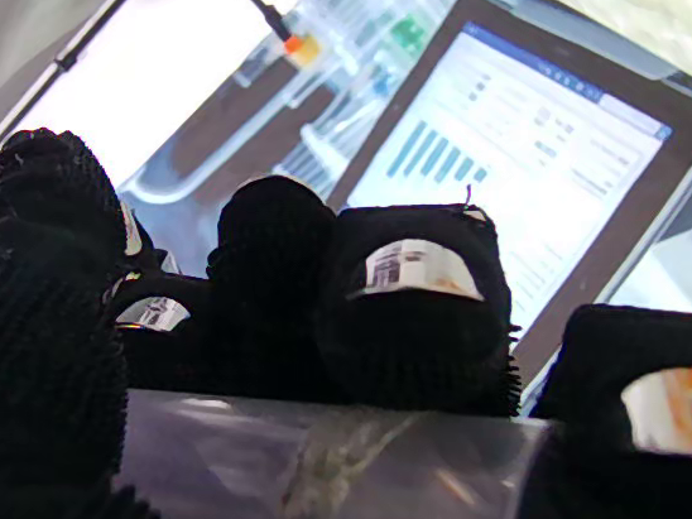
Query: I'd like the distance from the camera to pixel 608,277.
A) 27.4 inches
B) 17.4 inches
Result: A)
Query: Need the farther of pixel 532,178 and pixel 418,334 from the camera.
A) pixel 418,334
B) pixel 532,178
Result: B)
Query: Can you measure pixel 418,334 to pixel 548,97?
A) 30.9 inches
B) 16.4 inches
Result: A)
